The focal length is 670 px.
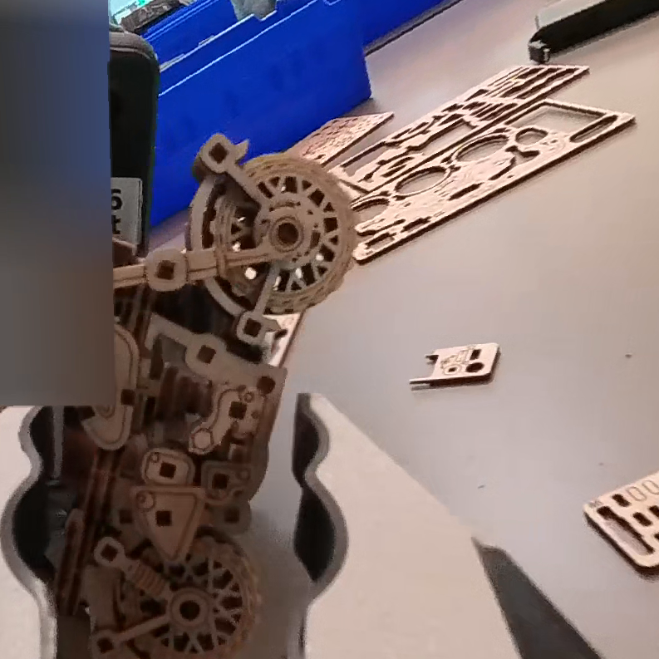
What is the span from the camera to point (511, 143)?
0.49 metres

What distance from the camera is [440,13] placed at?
93.3 centimetres

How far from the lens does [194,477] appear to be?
0.14m

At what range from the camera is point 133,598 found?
14.1 cm

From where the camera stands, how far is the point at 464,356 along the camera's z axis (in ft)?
1.00

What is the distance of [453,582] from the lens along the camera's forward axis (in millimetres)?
86
